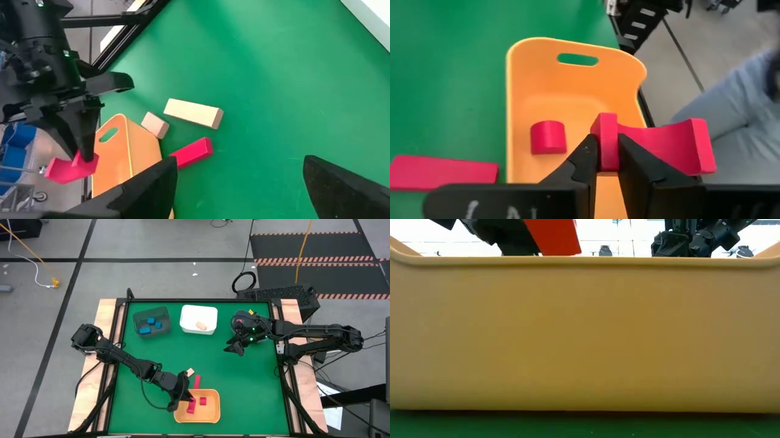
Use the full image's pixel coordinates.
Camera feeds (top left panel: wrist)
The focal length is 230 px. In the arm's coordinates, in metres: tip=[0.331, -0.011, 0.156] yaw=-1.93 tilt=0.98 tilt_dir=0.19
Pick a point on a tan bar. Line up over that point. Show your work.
Tan bar: at (193, 112)
Spot straight below the gripper: (327, 198)
Gap right in the picture: about -0.164 m
Gap up in the picture: about 0.137 m
Picture right, in the arm's axes = (cos(yaw), sin(yaw)) = (cos(-1.93), sin(-1.93)) = (-0.352, -0.936)
Picture up, in the arm's axes = (-sin(yaw), cos(yaw)) = (0.936, -0.352)
Move = gap right * picture right + gap up * picture up = -0.164 * (-0.352, -0.936) + 0.137 * (0.936, -0.352) = (0.186, 0.105) m
New position = tip + move = (0.331, -0.011) + (0.186, 0.105) = (0.517, 0.094) m
Length of the move = sqrt(0.186^2 + 0.105^2) = 0.214 m
Lined up to begin with (within 0.02 m)? 0.214 >= 0.02, so no
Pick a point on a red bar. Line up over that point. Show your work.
Red bar: at (192, 153)
Spot straight below the gripper: (327, 198)
Gap right in the picture: about -0.166 m
Gap up in the picture: about 0.073 m
Picture right, in the arm's axes = (cos(yaw), sin(yaw)) = (cos(-1.93), sin(-1.93)) = (-0.352, -0.936)
Picture up, in the arm's axes = (-sin(yaw), cos(yaw)) = (0.936, -0.352)
Move = gap right * picture right + gap up * picture up = -0.166 * (-0.352, -0.936) + 0.073 * (0.936, -0.352) = (0.127, 0.130) m
New position = tip + move = (0.331, -0.011) + (0.127, 0.130) = (0.458, 0.119) m
Length of the move = sqrt(0.127^2 + 0.130^2) = 0.182 m
Lined up to begin with (within 0.02 m)? 0.182 >= 0.02, so no
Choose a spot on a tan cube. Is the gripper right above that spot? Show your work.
Tan cube: at (154, 124)
Spot straight below the gripper: (327, 198)
Gap right in the picture: about -0.254 m
Gap up in the picture: about 0.141 m
Picture right, in the arm's axes = (cos(yaw), sin(yaw)) = (cos(-1.93), sin(-1.93)) = (-0.352, -0.936)
Picture up, in the arm's axes = (-sin(yaw), cos(yaw)) = (0.936, -0.352)
Move = gap right * picture right + gap up * picture up = -0.254 * (-0.352, -0.936) + 0.141 * (0.936, -0.352) = (0.221, 0.188) m
New position = tip + move = (0.331, -0.011) + (0.221, 0.188) = (0.552, 0.177) m
Length of the move = sqrt(0.221^2 + 0.188^2) = 0.290 m
Lined up (within 0.02 m)? 0.290 >= 0.02, so no
